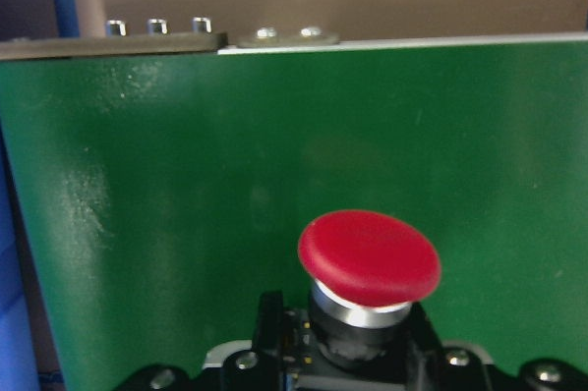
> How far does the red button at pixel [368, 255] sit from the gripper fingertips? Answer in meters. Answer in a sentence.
Distance from the claw tips to the red button at pixel [368, 255] is estimated at 0.045 m.
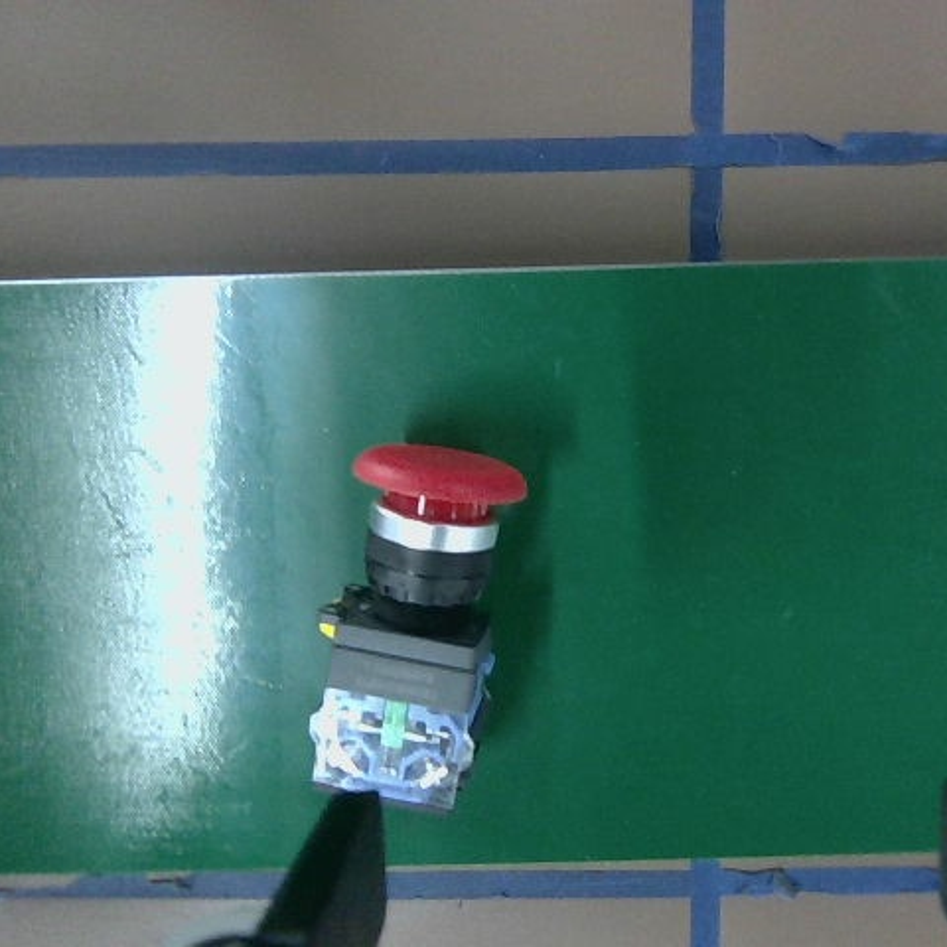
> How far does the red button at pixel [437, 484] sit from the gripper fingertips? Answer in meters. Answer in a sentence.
Distance from the claw tips to the red button at pixel [437, 484] is estimated at 0.084 m.
